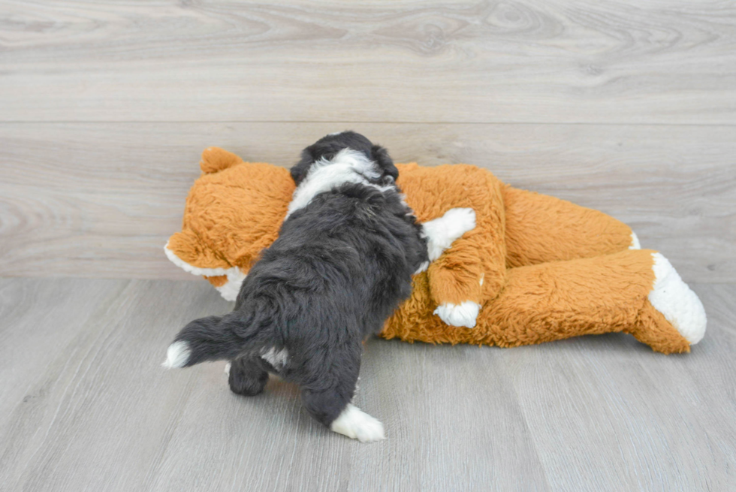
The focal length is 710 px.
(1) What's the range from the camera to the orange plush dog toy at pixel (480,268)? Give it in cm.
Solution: 77.0 cm.
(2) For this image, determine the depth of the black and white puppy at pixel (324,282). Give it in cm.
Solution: 64.9 cm.
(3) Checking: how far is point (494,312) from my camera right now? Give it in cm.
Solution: 79.4 cm.
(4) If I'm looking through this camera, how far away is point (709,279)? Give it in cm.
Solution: 94.6 cm.
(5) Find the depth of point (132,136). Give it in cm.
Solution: 89.1 cm.
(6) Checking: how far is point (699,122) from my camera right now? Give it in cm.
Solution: 86.5 cm.
